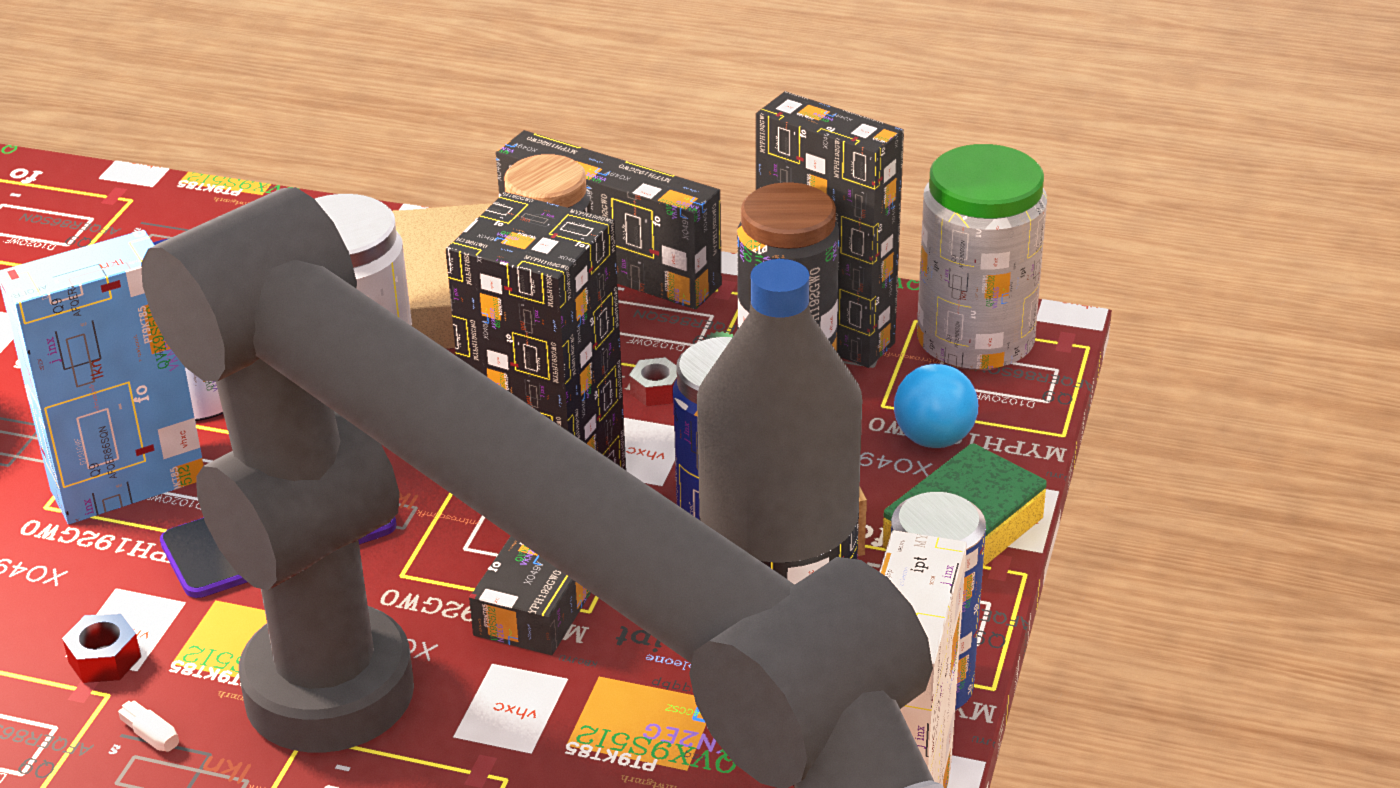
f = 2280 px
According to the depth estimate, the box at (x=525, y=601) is 1.38 meters from the camera.
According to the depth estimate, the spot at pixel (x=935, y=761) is 1.21 meters from the camera.
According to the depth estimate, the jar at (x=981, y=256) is 1.55 meters from the camera.
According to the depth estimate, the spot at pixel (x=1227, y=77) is 3.75 meters from the camera.
